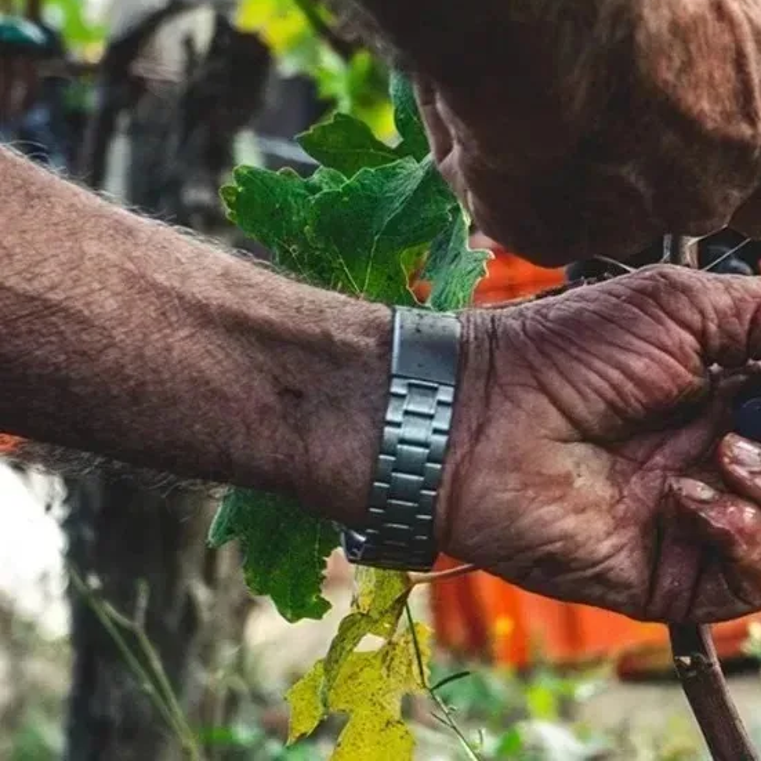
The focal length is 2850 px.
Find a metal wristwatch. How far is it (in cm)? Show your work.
Position in the image: (412, 444)
Edge pixels: (390, 568), (434, 314)
Apparent size = √((434 − 390)² + (568 − 314)²) = 258 px
True size ≈ 7.2 cm
Depth = focal length × true size / apparent size = 2850 × 7.2 / 258 = 79.5 cm
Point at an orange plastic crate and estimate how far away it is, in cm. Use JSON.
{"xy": [647, 642], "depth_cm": 178.2}
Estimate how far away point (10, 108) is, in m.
1.654
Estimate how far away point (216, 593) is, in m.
1.442
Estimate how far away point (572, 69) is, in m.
0.735
